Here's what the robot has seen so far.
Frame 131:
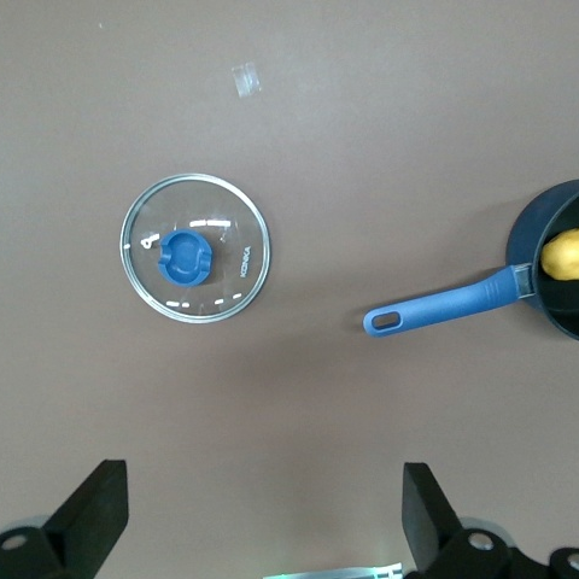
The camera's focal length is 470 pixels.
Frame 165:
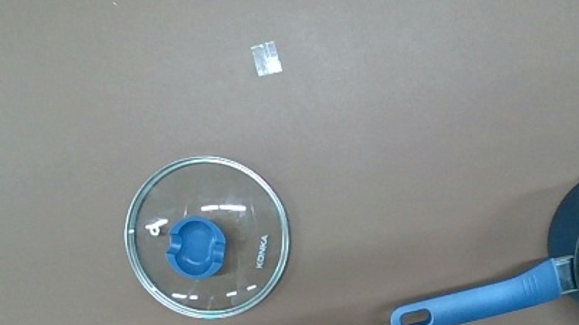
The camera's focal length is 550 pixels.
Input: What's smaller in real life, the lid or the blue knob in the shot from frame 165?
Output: The blue knob.
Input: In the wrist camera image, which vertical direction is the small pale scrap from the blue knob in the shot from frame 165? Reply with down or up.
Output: Up.
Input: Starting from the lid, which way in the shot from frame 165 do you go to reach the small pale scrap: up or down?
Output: Up.
